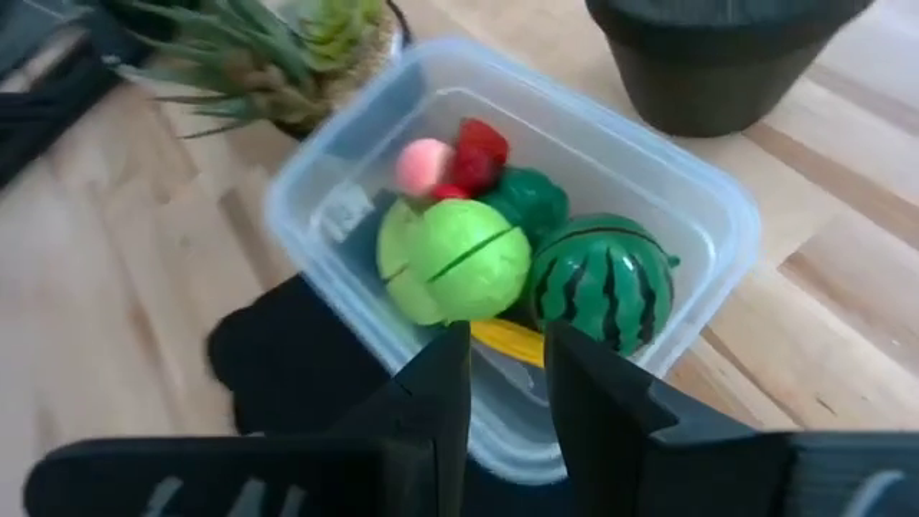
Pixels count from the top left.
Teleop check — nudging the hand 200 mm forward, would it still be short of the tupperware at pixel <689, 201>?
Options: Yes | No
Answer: No
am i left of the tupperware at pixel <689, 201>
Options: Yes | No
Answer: Yes
